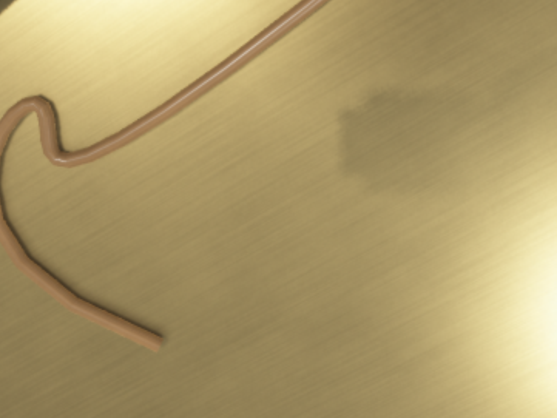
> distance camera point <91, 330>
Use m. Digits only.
0.335
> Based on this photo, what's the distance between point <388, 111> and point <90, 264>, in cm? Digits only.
11.9
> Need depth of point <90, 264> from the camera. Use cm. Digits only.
32.5
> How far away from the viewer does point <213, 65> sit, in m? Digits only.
0.293
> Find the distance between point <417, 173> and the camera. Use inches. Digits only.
11.7
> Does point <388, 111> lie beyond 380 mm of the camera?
no
